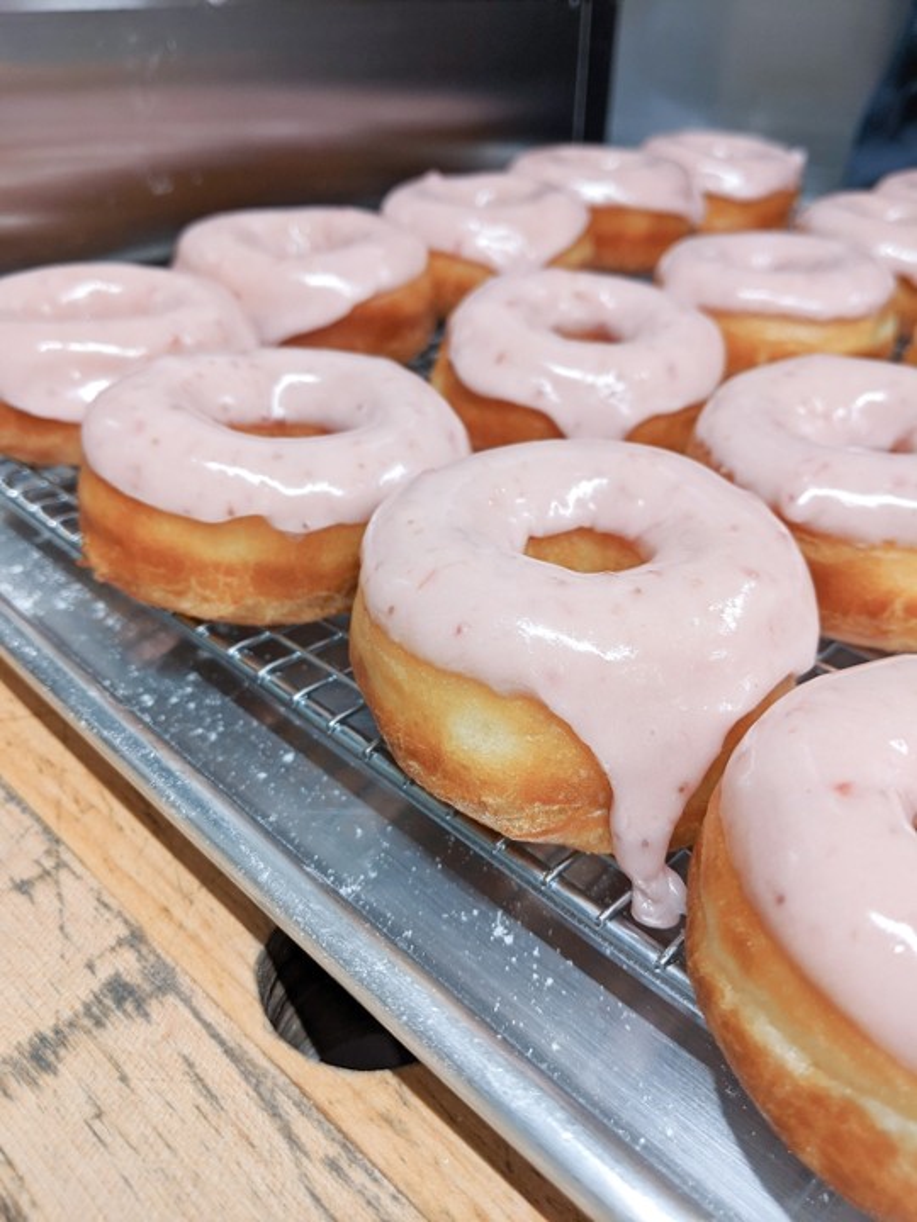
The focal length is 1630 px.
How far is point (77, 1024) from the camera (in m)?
0.298
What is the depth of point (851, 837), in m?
0.276
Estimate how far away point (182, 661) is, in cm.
37.4
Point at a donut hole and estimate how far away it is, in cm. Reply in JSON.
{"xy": [586, 550], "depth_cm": 36.6}
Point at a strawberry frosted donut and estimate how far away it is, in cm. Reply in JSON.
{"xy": [578, 642], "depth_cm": 31.3}
